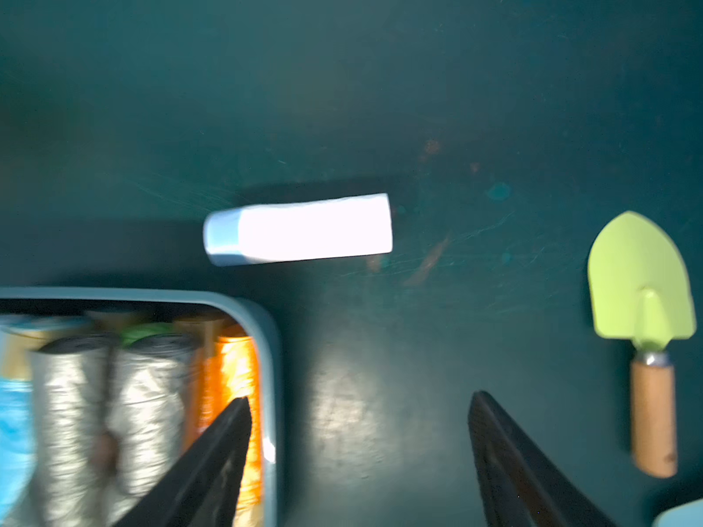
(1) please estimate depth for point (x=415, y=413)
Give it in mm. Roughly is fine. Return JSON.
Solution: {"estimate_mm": 269}
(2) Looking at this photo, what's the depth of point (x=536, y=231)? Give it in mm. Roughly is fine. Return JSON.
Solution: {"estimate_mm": 262}
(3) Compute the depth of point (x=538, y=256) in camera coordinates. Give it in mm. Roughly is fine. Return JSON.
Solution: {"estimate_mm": 262}
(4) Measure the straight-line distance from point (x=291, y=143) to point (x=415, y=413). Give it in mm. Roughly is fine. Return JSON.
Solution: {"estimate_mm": 254}
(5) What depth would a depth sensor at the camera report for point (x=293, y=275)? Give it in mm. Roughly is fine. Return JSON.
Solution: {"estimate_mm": 269}
